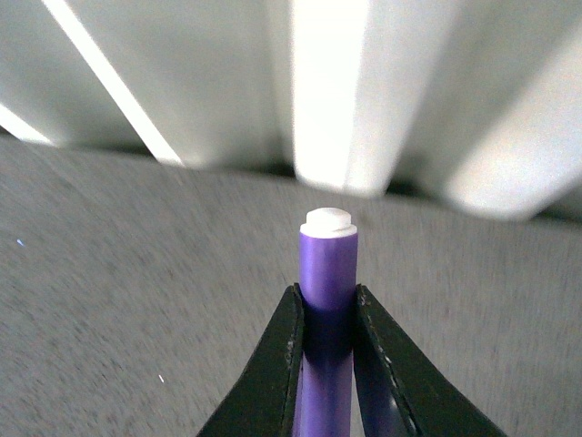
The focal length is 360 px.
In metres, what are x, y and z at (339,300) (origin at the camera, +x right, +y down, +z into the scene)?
(0.012, 0.019, 0.090)

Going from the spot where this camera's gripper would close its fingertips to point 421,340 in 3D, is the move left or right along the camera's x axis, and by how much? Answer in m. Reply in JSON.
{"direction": "right", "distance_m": 0.087}

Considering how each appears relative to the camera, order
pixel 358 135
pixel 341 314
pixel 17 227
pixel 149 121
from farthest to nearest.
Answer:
1. pixel 17 227
2. pixel 149 121
3. pixel 358 135
4. pixel 341 314

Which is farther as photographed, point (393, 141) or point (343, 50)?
point (393, 141)

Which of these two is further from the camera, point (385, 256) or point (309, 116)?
point (385, 256)

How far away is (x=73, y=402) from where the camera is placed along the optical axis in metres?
0.26

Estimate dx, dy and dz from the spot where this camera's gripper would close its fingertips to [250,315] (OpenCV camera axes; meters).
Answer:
(-0.040, 0.048, 0.175)

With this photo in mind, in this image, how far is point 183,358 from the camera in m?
0.27

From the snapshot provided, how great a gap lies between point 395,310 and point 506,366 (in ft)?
0.28

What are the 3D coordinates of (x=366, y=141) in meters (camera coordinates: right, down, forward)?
(0.057, -0.061, 0.271)

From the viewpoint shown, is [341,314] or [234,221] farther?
[234,221]

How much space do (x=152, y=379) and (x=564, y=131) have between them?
0.32m

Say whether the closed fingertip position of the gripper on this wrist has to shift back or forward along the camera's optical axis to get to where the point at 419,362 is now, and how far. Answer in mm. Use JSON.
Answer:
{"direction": "back", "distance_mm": 32}

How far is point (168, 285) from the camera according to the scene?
0.947ft

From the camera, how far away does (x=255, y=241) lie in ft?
0.99

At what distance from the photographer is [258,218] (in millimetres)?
310

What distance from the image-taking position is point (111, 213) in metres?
0.32

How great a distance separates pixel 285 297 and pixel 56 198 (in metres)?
0.32

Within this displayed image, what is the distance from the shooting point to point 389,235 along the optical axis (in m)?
0.30

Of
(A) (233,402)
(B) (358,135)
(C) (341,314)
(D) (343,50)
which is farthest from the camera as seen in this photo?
(B) (358,135)

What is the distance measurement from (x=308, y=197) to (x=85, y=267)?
19.4 cm

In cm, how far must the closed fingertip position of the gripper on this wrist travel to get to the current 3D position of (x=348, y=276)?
1.5

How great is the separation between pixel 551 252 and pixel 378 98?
0.20 metres

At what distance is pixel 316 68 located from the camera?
0.21m

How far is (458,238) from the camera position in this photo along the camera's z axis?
29.6 cm

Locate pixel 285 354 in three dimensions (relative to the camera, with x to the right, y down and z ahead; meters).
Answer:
(-0.001, 0.026, 0.071)

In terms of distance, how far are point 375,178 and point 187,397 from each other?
22.3 centimetres
